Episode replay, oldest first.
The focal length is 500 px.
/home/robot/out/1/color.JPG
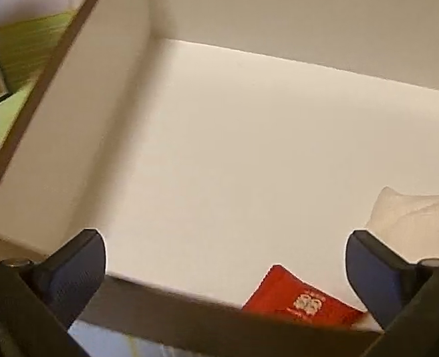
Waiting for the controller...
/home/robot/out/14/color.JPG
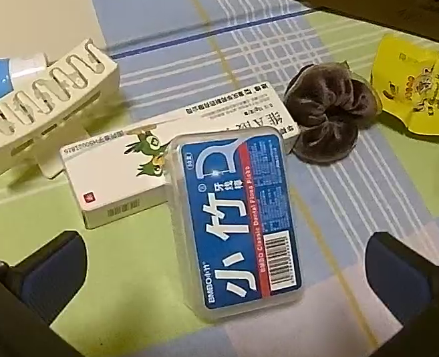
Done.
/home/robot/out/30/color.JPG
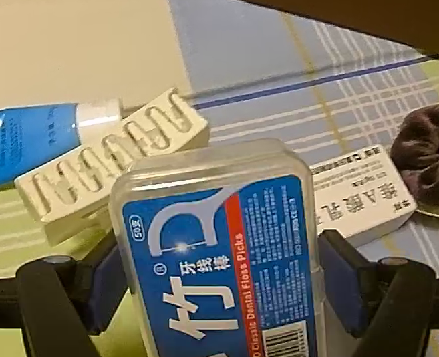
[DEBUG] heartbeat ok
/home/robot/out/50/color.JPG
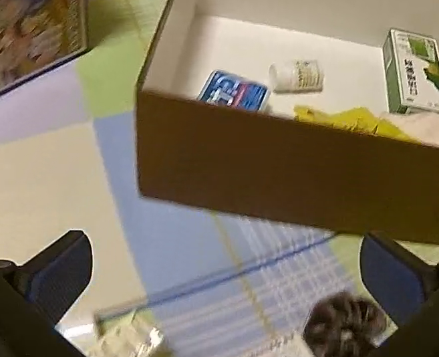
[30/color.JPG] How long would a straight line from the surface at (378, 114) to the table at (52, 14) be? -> 21.1 cm.
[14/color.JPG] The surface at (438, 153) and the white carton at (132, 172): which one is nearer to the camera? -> The white carton at (132, 172).
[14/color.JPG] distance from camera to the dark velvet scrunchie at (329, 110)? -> 28.7 cm.
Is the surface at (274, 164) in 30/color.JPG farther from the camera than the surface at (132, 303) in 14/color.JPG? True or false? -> False.
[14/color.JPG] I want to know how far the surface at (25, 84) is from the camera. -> 24.6 cm.
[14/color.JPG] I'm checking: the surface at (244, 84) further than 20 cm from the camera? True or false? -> True.
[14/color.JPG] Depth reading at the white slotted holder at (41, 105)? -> 24.2 cm.
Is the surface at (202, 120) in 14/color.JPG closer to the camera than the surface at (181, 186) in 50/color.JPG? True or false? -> True.
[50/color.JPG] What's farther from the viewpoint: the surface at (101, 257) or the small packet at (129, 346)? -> The surface at (101, 257).
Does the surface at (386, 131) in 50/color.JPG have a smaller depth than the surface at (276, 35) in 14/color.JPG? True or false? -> False.
